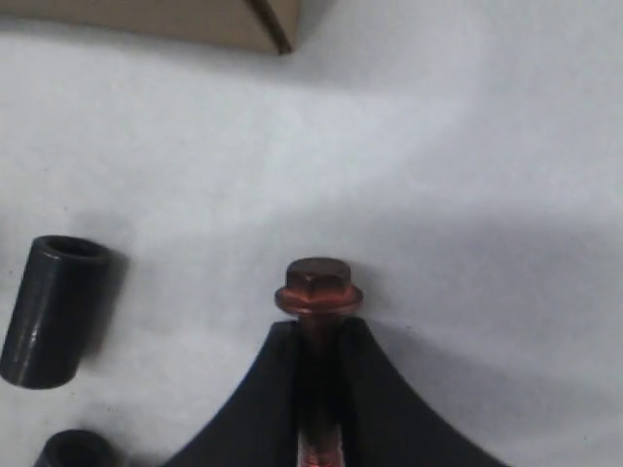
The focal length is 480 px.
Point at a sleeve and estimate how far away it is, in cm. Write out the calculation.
Pixel: (53, 312)
Endpoints: (34, 388), (77, 237)
Size in pixels = sqrt((77 - 34)^2 + (388 - 237)^2) = 157 px
Actual size: about 3.6 cm
Depth = focal length * actual size / size in pixels = 480 * 3.6 / 157 = 11.0 cm
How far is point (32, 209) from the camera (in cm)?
12.1
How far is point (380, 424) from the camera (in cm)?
7.5
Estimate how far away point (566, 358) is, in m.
0.114
